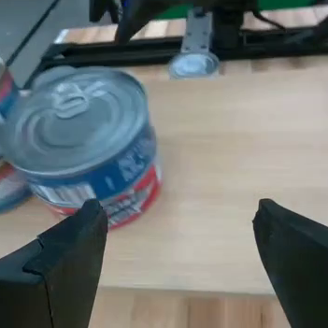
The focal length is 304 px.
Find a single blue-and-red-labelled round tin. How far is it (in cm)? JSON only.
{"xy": [84, 144], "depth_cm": 15.1}
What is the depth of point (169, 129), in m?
0.23
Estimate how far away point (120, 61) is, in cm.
53.0
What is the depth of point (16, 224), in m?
0.20
